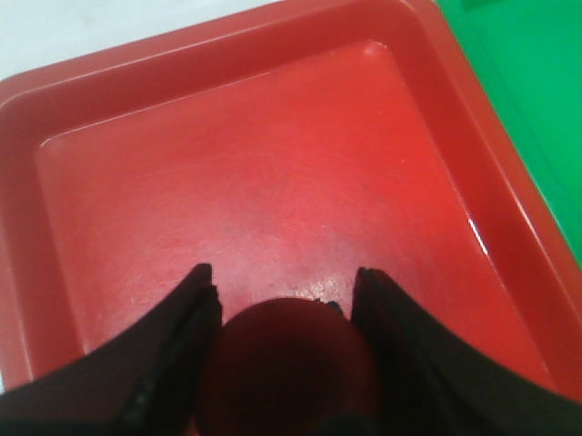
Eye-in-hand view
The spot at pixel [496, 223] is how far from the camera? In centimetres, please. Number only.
23.8
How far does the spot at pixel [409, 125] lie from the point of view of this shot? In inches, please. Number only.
10.5
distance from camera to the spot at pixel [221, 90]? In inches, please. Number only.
10.4
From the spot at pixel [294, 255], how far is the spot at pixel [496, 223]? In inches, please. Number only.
4.3
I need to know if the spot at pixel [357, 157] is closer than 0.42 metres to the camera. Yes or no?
yes
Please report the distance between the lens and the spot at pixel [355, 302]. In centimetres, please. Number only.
12.5
